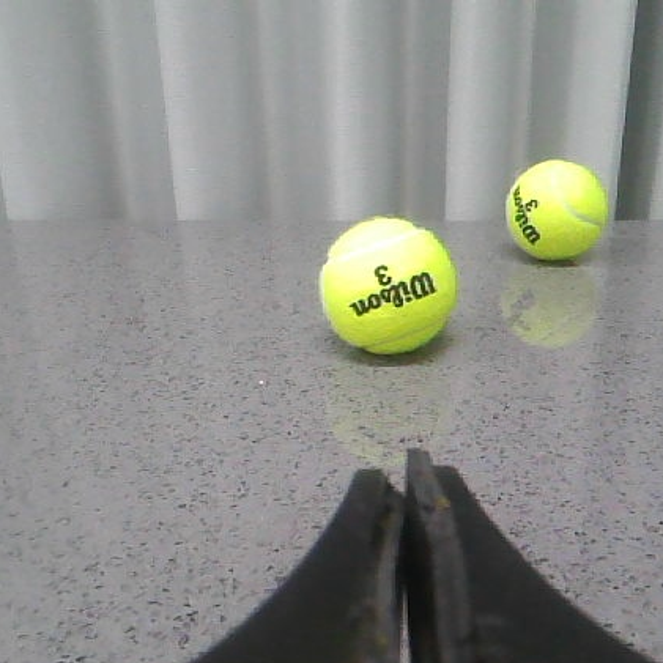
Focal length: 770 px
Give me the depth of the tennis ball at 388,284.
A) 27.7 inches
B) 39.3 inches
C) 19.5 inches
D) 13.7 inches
D) 13.7 inches

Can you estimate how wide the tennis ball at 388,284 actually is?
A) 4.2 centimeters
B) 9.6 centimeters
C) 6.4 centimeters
C) 6.4 centimeters

